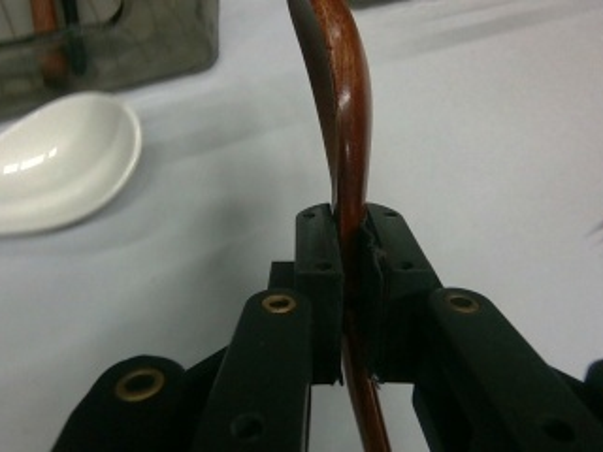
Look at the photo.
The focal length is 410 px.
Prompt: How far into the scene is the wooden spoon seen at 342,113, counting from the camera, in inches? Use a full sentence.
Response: The wooden spoon seen at 342,113 has a depth from the camera of 3.6 in.

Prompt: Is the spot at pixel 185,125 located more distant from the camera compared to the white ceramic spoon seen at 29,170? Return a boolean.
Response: true

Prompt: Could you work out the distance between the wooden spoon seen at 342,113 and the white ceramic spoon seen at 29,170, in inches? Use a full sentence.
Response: The 3D distance between the wooden spoon seen at 342,113 and the white ceramic spoon seen at 29,170 comes to 3.9 in.

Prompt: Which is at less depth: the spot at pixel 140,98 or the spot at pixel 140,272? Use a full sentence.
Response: When the spot at pixel 140,98 and the spot at pixel 140,272 are compared by distance to the camera, the closer is the spot at pixel 140,272.

